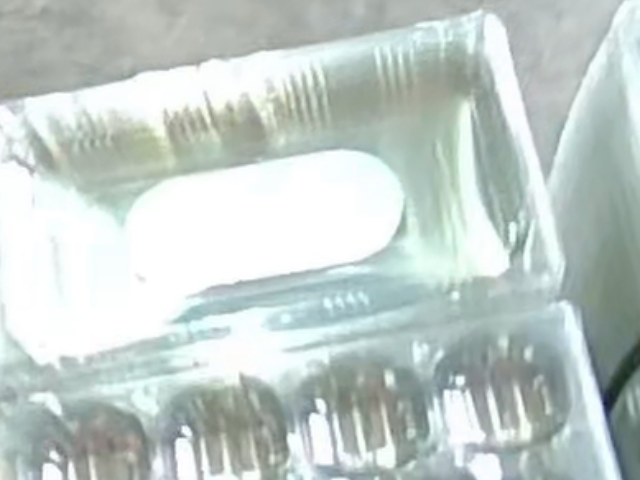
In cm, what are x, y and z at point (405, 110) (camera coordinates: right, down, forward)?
(4.3, -6.4, 61.4)

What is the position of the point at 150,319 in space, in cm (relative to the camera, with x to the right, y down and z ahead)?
(-8.0, 3.8, 57.6)

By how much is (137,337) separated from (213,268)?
0.051 meters

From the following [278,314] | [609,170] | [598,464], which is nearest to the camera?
[598,464]

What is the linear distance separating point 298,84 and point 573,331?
0.188 meters

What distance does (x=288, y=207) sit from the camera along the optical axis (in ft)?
1.993

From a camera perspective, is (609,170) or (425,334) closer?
(425,334)

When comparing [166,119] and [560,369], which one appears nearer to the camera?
[560,369]

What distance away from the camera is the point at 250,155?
0.620 m

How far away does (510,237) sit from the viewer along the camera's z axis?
571mm

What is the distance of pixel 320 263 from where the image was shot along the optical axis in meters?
0.588

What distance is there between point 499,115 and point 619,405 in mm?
183

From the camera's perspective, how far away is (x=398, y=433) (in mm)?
537

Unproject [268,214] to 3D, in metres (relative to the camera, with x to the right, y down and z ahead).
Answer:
(-0.025, -0.013, 0.607)

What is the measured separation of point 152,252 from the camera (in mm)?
596

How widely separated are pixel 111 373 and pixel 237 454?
2.74 inches

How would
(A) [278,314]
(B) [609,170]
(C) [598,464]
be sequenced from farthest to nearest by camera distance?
(B) [609,170] > (A) [278,314] > (C) [598,464]

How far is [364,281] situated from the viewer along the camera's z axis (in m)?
0.576

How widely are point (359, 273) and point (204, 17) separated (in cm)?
103.8

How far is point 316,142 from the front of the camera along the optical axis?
2.036ft

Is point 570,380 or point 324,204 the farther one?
point 324,204

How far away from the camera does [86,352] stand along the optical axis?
565 millimetres

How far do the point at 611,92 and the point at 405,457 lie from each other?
8.57 inches
